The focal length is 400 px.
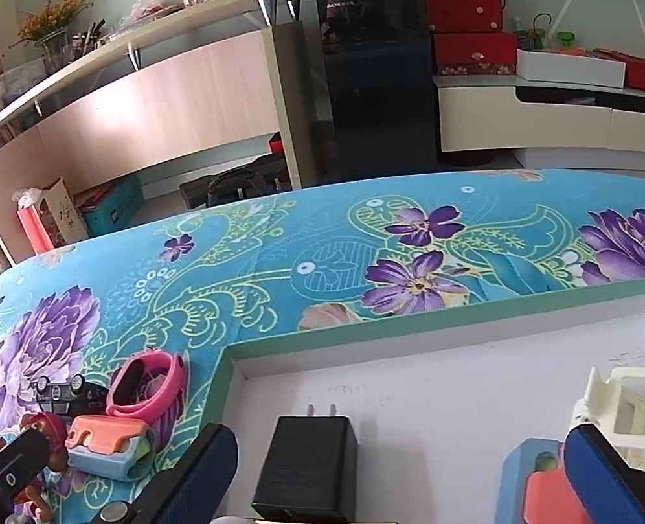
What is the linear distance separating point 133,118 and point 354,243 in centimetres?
142.9

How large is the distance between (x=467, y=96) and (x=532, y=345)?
1.14 meters

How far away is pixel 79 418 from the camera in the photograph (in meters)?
0.23

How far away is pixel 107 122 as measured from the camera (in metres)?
1.38

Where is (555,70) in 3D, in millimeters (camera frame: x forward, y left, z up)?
(1081, -752, 697)

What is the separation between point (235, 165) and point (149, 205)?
17.80 inches

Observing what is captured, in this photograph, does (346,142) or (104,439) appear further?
(346,142)

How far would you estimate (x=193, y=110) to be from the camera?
136.8 cm

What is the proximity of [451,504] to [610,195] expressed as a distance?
34.0 cm

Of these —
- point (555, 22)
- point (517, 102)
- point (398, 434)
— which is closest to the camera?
point (398, 434)

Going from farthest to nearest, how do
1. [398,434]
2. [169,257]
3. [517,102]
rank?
[517,102]
[169,257]
[398,434]

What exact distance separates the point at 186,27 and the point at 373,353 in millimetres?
1385

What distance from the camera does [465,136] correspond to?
1.22 meters

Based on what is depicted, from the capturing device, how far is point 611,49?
3.965ft

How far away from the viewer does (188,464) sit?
84 mm

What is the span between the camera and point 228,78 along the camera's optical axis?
50.87 inches

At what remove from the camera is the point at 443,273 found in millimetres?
284

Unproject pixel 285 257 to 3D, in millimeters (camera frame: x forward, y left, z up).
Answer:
(340, 31, 4)

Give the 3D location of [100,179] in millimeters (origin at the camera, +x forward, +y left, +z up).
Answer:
(1542, 992, 388)

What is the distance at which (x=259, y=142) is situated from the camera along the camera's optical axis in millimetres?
1565

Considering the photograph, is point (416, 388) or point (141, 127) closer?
point (416, 388)

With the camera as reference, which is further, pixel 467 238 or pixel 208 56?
pixel 208 56

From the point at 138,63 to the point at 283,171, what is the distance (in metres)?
0.75
